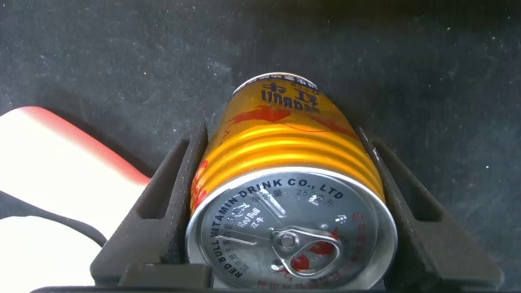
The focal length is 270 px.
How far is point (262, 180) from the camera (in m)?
0.08
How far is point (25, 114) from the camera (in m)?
0.13
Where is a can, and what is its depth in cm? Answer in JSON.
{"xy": [291, 229], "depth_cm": 8.3}
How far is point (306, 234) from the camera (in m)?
0.08
